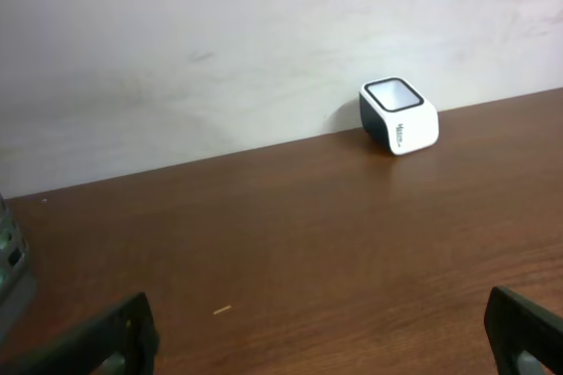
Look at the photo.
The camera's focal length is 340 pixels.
Query: How wide is the scanner, so I know how far to open the claw?
Result: approximately 12.4 cm
Query: Depth check: which is nearer the camera, the scanner or the basket?
Result: the basket
Query: How far from the basket at (2, 265) is the scanner at (399, 115)?
Result: approximately 50.1 cm
